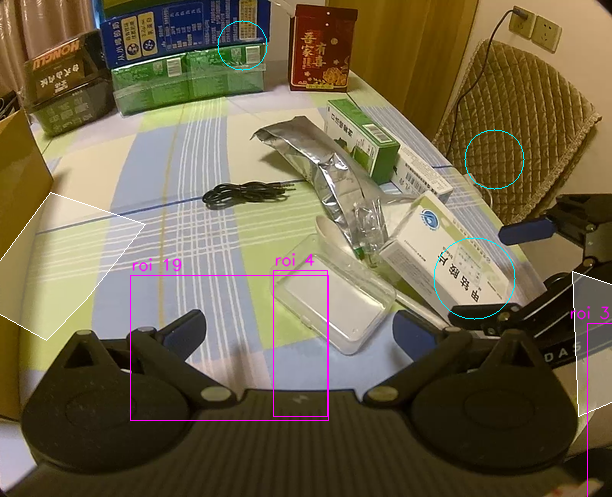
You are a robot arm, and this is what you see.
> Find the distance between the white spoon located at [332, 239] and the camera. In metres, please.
around 0.262 m
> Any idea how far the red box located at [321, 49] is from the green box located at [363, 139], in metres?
around 0.234 m
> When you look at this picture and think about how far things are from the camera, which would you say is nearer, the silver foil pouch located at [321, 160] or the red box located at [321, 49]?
the silver foil pouch
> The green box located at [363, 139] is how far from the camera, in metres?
around 0.291 m
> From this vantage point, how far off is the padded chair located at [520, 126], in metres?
around 0.529 m
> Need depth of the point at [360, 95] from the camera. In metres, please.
around 0.479 m
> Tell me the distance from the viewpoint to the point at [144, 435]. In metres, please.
around 0.042 m
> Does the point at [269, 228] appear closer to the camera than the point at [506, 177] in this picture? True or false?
true
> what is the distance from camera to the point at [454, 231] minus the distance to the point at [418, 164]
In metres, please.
around -0.078 m
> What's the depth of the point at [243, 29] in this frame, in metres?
around 0.354 m
